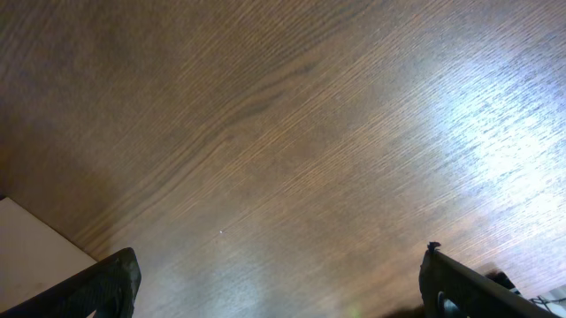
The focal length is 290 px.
camera-nearest of the surface at (139, 57) and the surface at (35, 283):
the surface at (139, 57)
the surface at (137, 246) depth (from camera):
335 millimeters
the surface at (287, 50) ↔ the surface at (35, 283) distance:
338 millimeters
measured distance the surface at (139, 57) to the surface at (137, 246):
215 millimeters
the surface at (287, 50) or the surface at (340, 175) in front:
the surface at (287, 50)
the surface at (159, 38) z-depth:
235 millimeters
sensor-to-surface at (510, 123) distance:
251 millimeters
